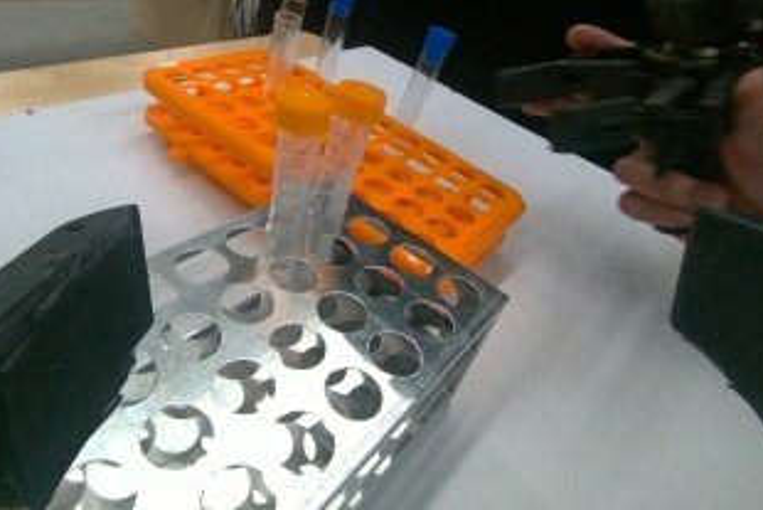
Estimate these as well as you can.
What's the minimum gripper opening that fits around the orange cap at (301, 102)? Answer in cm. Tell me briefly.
Just about 2.0 centimetres.
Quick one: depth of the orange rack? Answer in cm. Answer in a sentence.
That's 32.4 centimetres.
